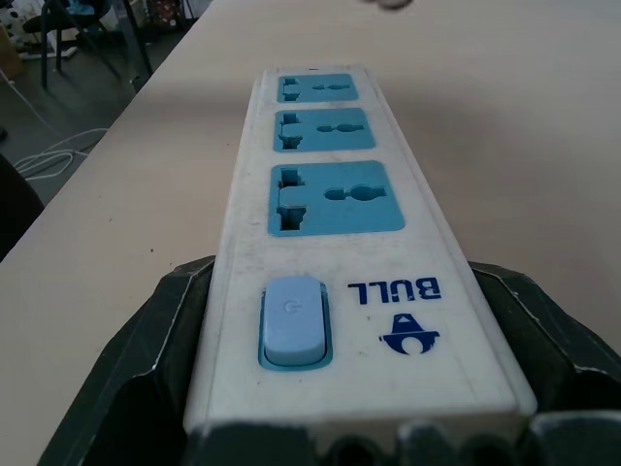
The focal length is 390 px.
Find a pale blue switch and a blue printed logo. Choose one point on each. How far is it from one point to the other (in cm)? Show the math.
Pale blue switch: at (292, 317), depth ≈ 6.6 cm
Blue printed logo: at (408, 327), depth ≈ 6.5 cm
Difference across the image ≈ 2.0 cm
Depth difference = 6.6 − 6.5 = 0.1 cm
Straight-line distance = √(difference across the image² + depth difference²) = √(2.0² + 0.1²) = 2.0 cm
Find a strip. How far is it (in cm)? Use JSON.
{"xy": [334, 222], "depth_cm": 8.6}
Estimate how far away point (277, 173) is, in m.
0.104
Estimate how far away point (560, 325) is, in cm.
6.3
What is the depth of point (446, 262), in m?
0.076
